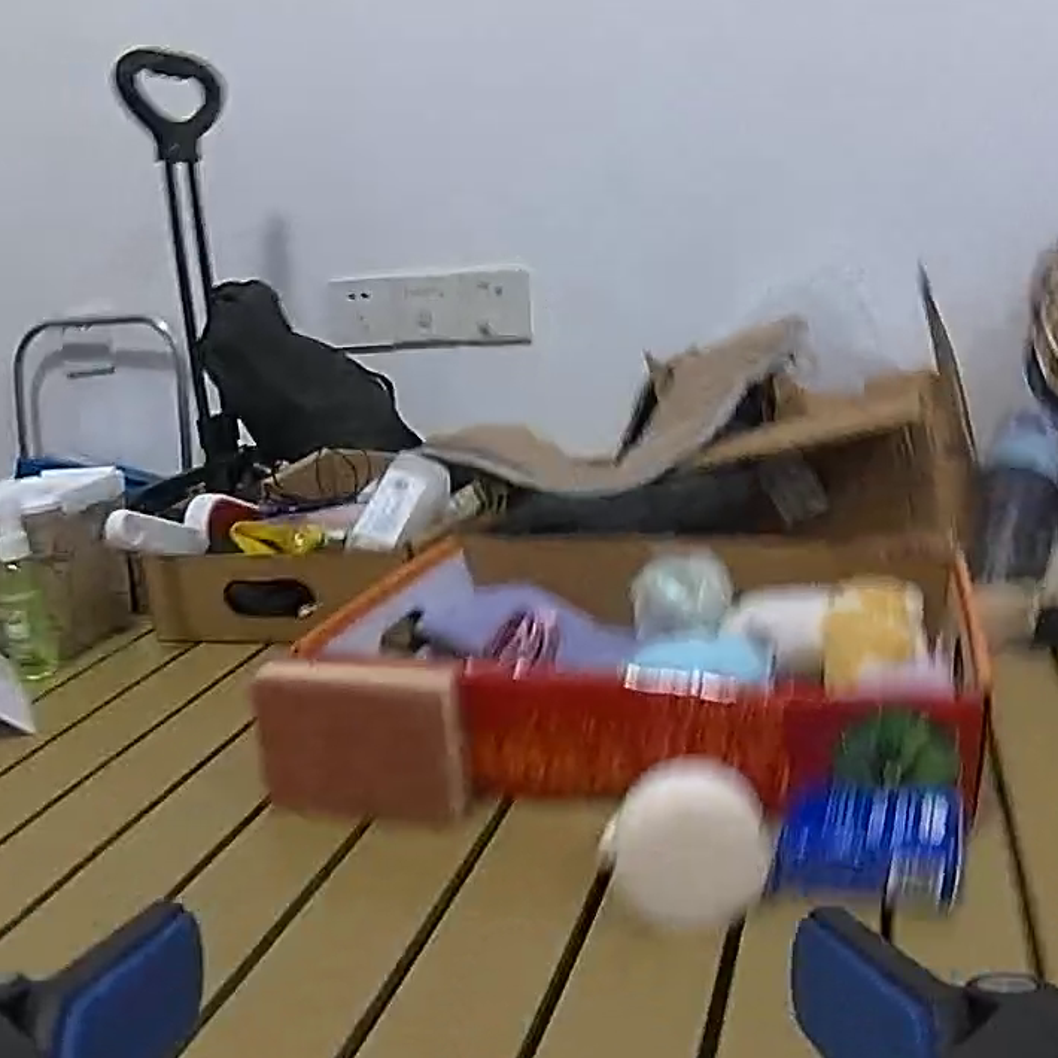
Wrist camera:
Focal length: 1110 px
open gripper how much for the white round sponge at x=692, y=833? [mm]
62 millimeters

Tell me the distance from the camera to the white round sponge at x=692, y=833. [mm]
411 millimeters

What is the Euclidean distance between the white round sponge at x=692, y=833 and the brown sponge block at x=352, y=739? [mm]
172 millimeters

